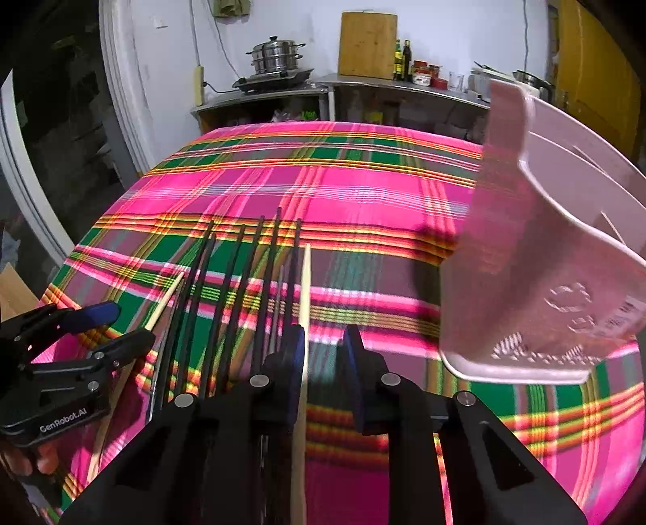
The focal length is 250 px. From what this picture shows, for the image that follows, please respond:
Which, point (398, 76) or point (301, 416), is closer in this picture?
point (301, 416)

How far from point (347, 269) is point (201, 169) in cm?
29.1

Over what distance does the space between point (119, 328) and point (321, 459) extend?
18.3 centimetres

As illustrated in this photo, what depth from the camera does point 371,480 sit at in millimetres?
89

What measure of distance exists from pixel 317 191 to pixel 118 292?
8.87 inches

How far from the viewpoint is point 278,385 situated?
7.8 centimetres

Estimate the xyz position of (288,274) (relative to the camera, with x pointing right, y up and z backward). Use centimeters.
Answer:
(-2.4, -0.2, -17.8)

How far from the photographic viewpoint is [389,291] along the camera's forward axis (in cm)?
16.2

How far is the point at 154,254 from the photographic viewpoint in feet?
0.677

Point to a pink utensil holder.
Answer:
[537,250]

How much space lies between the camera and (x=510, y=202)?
0.074 metres

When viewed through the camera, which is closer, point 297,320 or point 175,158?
point 297,320

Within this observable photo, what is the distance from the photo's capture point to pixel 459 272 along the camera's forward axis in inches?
5.64

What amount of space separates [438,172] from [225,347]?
30.2 centimetres

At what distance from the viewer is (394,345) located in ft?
0.450

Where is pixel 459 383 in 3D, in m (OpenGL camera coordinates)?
(0.079, -0.064, -0.117)

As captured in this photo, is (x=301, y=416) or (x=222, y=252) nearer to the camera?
(x=301, y=416)

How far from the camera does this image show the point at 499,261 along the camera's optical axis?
85 mm
